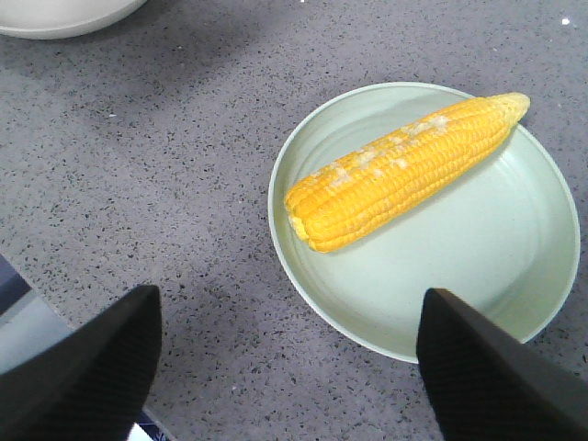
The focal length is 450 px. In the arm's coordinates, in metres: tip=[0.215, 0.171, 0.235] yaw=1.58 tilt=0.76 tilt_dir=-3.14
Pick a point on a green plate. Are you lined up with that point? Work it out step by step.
Green plate: pixel (477, 276)
Where the gripper would land if lowered vertically: (288, 360)
Error right in the image ≈ 0.117 m
Error up in the image ≈ 0.052 m
Image right, in the arm's axes = (cos(yaw), sin(yaw)) = (cos(1.58), sin(1.58)) = (-0.009, 1.000)
Image up, in the arm's axes = (-sin(yaw), cos(yaw)) = (-1.000, -0.009)
Move = error right * image right + error up * image up = 0.117 * (-0.009, 1.000) + 0.052 * (-1.000, -0.009) = (-0.053, 0.117) m
Target = tip + move = (0.215, 0.171) + (-0.053, 0.117) = (0.162, 0.288) m
Length of the move = sqrt((-0.053)^2 + 0.117^2) = 0.128 m
Lined up (within 0.02 m)? 0.128 >= 0.02, so no
